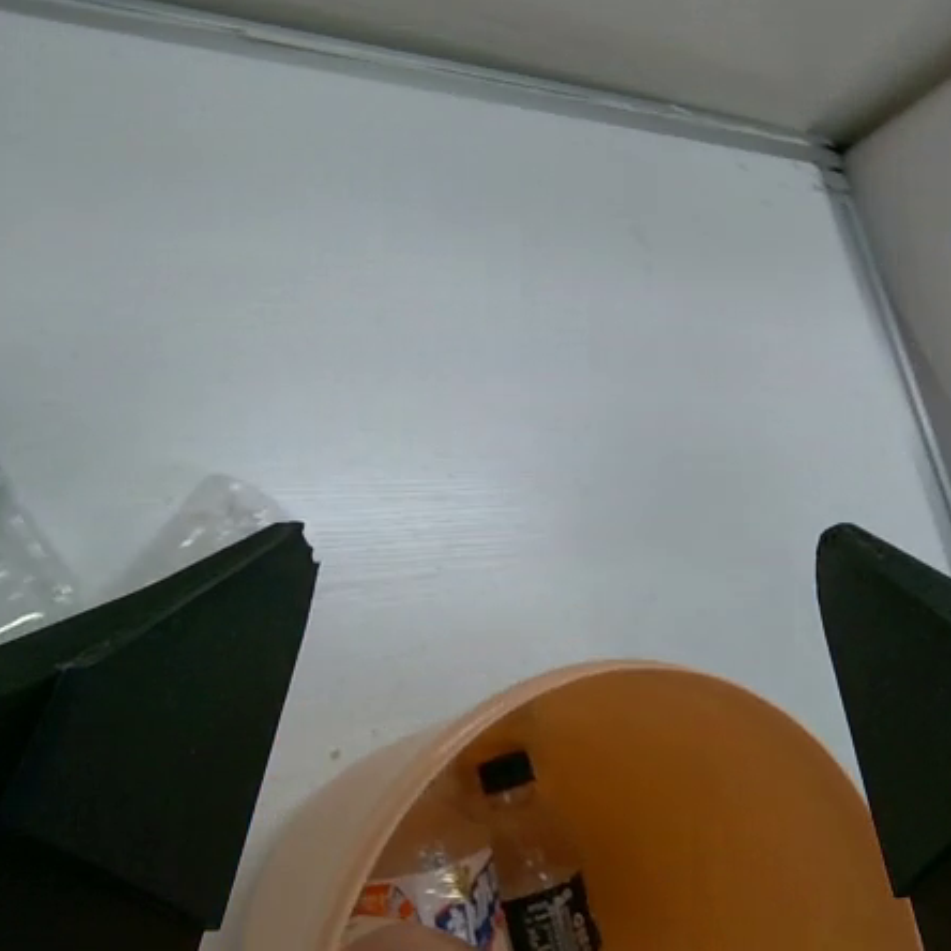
> Could you tell me how far to the left or right the bottle at x=549, y=917 is from the fingers?
That's 0.7 inches to the left.
> How far away does the bottle at x=549, y=917 sit from the point where this was shot?
Approximately 17.2 inches.
